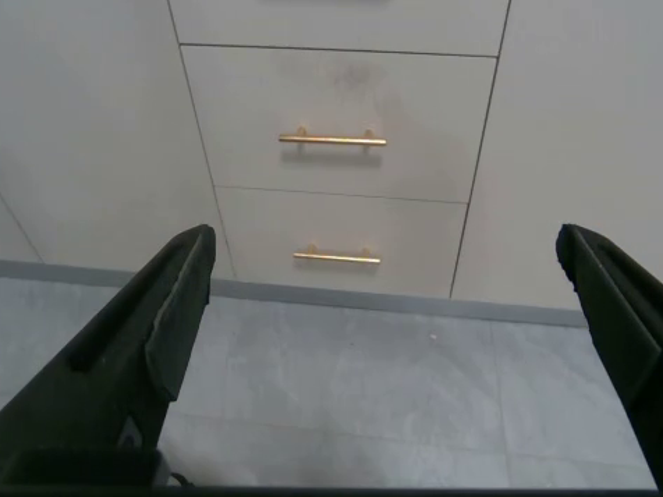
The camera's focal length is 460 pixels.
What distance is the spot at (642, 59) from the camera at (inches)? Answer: Approximately 21.0 inches.
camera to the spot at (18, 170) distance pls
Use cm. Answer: Approximately 79.7 centimetres.
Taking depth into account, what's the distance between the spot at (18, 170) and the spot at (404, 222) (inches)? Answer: Approximately 25.6 inches.
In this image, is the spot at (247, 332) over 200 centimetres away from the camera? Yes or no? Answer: No.
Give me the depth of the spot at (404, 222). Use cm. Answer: Approximately 75.8 centimetres.
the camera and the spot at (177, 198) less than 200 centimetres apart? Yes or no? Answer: Yes.
